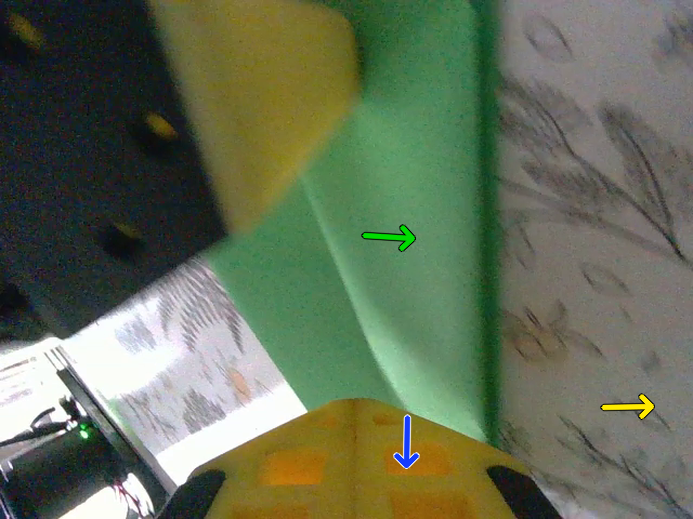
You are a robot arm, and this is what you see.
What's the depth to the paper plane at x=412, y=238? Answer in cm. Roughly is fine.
8 centimetres
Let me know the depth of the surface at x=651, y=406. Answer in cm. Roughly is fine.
7 centimetres
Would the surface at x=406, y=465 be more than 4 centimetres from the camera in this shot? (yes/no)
Yes
